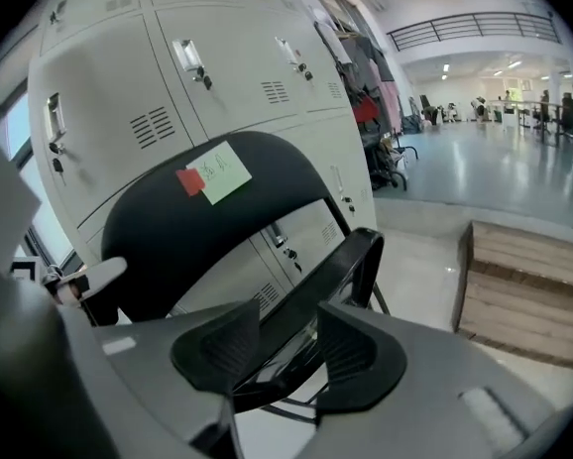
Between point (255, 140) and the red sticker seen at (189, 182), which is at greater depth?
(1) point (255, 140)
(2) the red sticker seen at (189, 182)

1

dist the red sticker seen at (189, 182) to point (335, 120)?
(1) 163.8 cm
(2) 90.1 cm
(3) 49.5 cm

3

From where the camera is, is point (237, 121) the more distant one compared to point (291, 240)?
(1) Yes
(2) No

2

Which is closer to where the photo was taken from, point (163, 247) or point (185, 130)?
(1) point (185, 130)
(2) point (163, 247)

2

